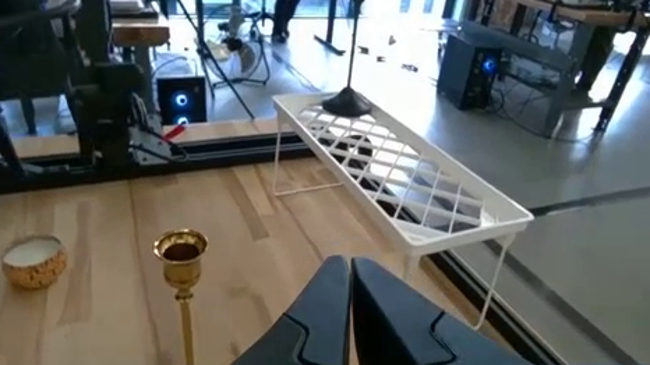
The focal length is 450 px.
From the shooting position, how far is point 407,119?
10.904 feet

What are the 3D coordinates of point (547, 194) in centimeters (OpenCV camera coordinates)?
(124.3, 6.8, 254.8)

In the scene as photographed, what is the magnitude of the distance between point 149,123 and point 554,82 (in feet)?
10.72

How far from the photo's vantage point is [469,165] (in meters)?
2.77

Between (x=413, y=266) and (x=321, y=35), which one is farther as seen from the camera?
(x=321, y=35)

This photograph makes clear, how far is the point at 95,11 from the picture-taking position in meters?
0.59

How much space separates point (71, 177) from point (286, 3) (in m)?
4.07

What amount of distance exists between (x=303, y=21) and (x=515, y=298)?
3.91 metres

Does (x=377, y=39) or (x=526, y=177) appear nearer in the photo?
(x=526, y=177)

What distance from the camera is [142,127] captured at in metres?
0.71

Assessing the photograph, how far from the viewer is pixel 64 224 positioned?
58.5 cm

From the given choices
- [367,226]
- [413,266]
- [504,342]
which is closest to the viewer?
[413,266]

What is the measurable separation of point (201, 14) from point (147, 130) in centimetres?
314.6

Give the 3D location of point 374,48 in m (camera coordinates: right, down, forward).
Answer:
(0.498, -1.359, 4.661)

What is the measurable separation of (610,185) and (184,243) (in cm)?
299.9

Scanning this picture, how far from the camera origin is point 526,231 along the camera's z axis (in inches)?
86.74

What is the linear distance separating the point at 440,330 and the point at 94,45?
2.180 ft

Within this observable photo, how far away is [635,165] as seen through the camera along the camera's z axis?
2972 millimetres

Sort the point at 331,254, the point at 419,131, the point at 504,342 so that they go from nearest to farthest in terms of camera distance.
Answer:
the point at 504,342 < the point at 331,254 < the point at 419,131

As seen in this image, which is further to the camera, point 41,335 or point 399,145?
point 399,145

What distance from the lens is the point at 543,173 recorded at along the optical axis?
2.77m

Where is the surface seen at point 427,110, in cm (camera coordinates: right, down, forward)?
(78.4, -54.8, 352.0)

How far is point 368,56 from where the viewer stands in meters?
4.67
